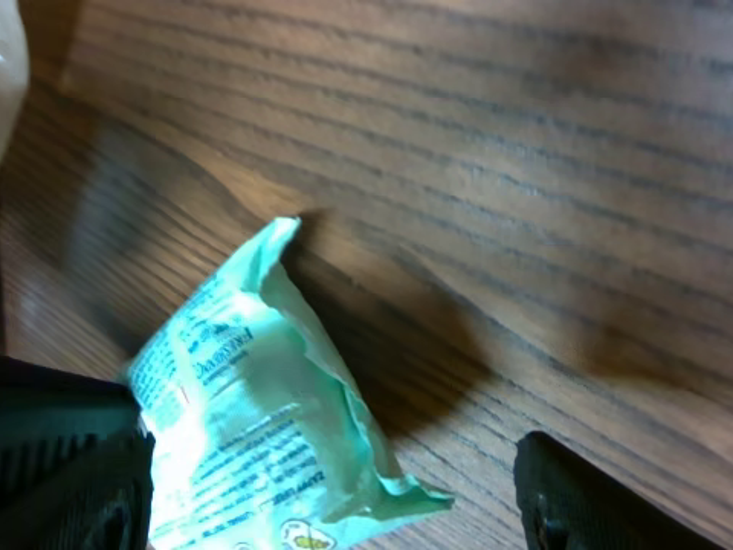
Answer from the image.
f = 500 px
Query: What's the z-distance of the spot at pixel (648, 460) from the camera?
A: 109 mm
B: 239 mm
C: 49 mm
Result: A
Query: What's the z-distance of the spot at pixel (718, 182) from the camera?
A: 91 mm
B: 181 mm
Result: A
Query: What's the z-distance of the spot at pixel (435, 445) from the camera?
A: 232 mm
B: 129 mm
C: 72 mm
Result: B
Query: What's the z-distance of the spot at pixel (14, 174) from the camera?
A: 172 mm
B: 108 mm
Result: A
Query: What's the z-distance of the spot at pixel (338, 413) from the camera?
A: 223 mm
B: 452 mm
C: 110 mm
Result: C
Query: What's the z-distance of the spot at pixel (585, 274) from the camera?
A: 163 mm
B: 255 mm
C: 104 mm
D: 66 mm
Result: C
